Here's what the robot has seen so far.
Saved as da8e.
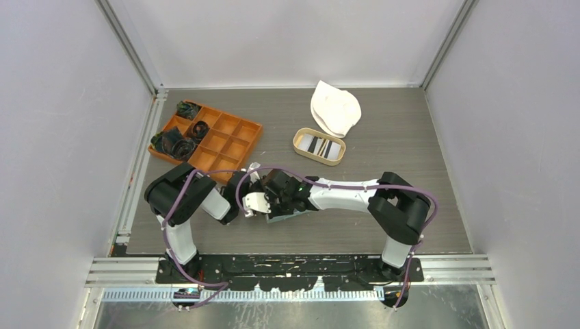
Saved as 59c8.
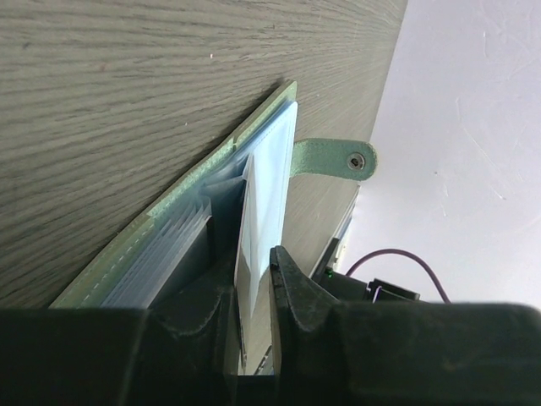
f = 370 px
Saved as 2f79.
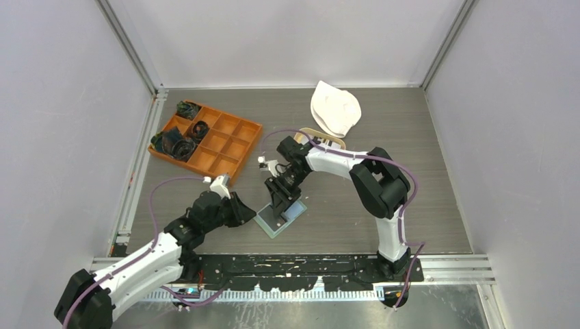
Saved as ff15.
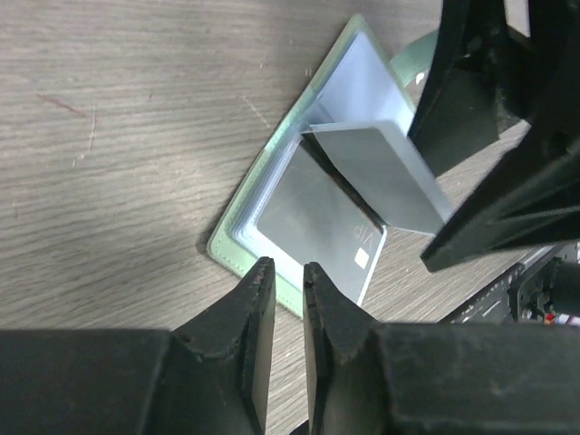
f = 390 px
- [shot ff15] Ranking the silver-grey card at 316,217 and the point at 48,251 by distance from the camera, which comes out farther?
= silver-grey card at 316,217
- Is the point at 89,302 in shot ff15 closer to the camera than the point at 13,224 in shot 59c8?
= No.
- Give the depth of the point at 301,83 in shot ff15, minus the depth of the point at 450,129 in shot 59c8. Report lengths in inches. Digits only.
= -17.2
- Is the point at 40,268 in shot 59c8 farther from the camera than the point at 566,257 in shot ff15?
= No.
